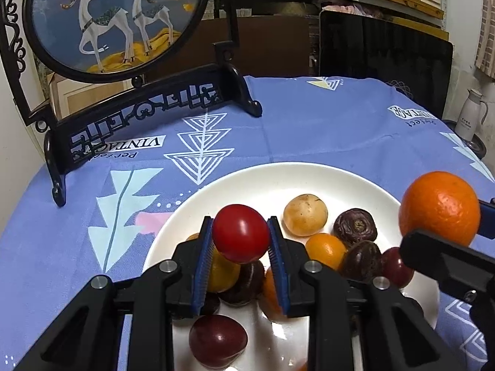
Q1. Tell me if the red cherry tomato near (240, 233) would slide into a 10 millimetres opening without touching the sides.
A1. nope

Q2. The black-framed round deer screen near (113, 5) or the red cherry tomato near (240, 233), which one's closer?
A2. the red cherry tomato

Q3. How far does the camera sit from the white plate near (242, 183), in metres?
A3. Looks like 0.239 metres.

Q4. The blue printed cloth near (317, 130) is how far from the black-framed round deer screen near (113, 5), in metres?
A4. Around 0.385 metres.

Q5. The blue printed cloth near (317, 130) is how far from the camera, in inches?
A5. Looks like 14.3 inches.

